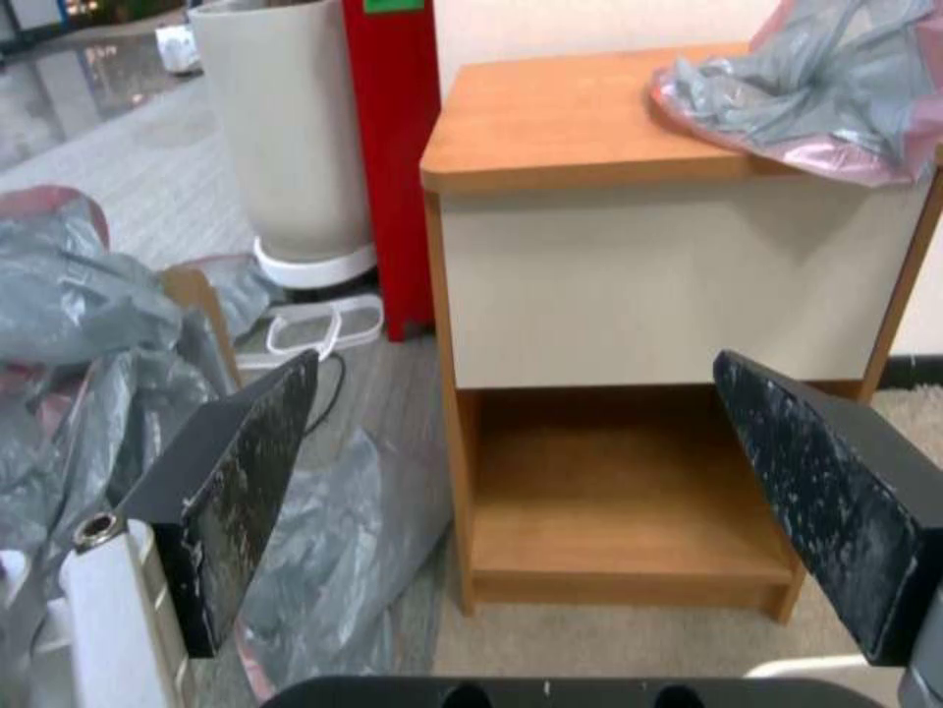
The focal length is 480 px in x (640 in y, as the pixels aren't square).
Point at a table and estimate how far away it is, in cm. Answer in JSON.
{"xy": [588, 285], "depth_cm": 39.7}
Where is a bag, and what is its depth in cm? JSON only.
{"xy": [815, 89], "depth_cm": 35.5}
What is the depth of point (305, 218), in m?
0.996
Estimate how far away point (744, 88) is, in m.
0.407
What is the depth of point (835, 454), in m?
0.084
